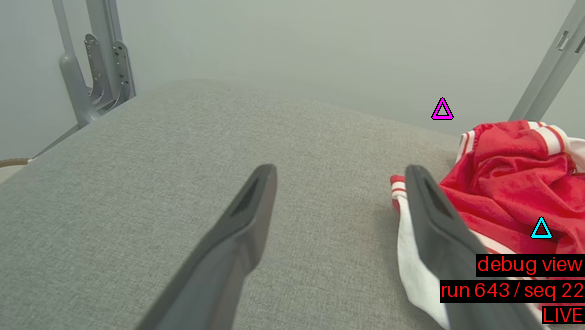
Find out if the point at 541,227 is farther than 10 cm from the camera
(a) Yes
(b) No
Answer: a
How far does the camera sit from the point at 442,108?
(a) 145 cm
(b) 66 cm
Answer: b
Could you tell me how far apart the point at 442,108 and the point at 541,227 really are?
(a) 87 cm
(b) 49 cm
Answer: b
